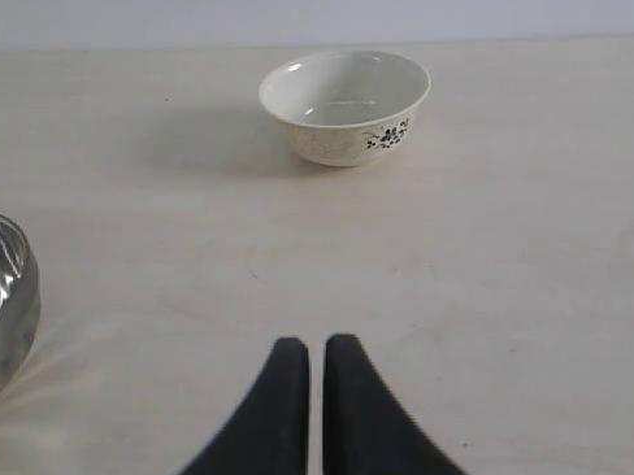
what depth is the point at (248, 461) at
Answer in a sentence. The camera sees the point at (248, 461) at a depth of 7.7 centimeters.
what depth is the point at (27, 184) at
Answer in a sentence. The camera sees the point at (27, 184) at a depth of 50.2 centimeters.
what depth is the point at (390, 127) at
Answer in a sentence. The camera sees the point at (390, 127) at a depth of 43.4 centimeters.
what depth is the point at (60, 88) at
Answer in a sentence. The camera sees the point at (60, 88) at a depth of 63.8 centimeters.
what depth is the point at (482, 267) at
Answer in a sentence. The camera sees the point at (482, 267) at a depth of 38.3 centimeters.
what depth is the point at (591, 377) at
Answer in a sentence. The camera sees the point at (591, 377) at a depth of 31.7 centimeters.
